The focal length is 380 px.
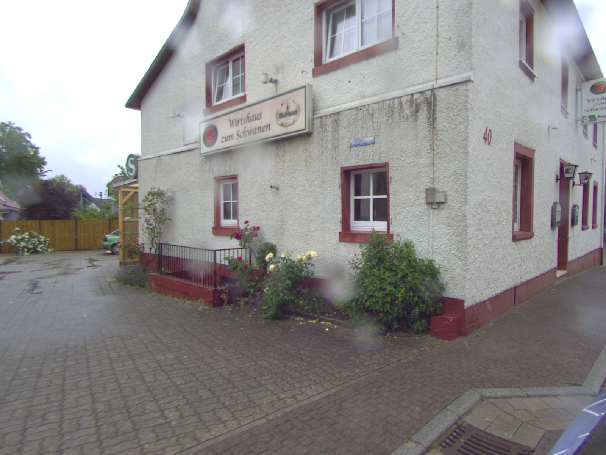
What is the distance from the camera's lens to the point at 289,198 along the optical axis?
23.3ft

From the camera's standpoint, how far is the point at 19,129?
60924mm

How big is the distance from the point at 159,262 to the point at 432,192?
664 cm

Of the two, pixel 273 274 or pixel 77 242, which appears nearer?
pixel 273 274

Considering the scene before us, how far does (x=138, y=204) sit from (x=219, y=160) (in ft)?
8.64

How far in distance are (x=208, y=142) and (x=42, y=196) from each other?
769 inches

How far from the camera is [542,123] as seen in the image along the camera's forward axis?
24.3 ft

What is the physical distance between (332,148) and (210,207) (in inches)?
154

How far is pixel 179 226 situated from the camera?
32.9 feet

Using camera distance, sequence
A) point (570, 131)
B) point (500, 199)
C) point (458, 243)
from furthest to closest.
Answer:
point (570, 131) > point (500, 199) > point (458, 243)

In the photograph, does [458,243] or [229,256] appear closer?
[458,243]

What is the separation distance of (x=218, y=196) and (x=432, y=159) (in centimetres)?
530

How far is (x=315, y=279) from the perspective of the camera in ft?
22.0

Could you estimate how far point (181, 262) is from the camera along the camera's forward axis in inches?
388

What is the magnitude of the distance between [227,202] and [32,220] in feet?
64.2

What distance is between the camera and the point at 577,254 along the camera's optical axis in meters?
10.5

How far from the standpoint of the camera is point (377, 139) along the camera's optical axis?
5729mm

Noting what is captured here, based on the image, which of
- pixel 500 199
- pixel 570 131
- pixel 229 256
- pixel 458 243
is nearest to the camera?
pixel 458 243

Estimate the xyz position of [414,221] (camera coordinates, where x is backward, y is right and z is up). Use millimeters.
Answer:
(-5428, 1588, 82)

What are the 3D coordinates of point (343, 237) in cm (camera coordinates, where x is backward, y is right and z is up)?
(-622, 66, -16)

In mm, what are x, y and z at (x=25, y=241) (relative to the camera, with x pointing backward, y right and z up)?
(-21116, -15888, -783)

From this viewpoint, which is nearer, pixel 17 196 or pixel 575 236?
pixel 575 236

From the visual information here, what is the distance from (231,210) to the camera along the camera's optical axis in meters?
8.74
